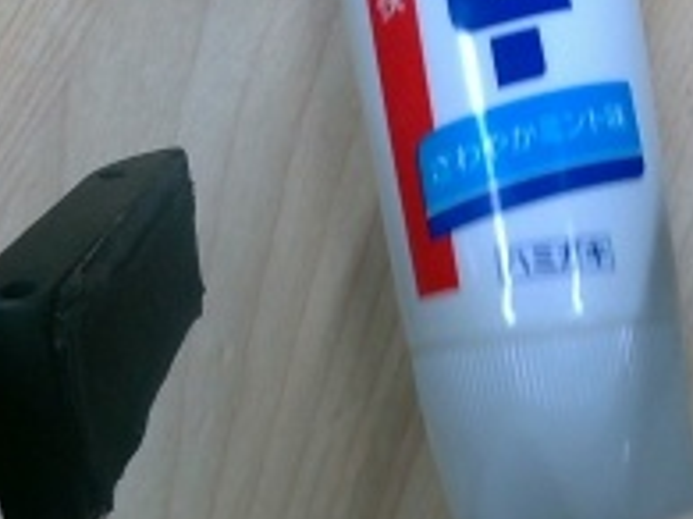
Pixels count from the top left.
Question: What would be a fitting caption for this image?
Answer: Gripper finger beside a toothpaste tube

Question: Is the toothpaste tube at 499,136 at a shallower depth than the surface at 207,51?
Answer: yes

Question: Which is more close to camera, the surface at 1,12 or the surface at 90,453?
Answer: the surface at 90,453

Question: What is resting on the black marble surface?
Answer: The surface is actually light wood grain, not black marble, and a toothpaste tube is on it.

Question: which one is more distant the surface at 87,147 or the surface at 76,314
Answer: the surface at 87,147

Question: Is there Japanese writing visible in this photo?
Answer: Yes, there is.

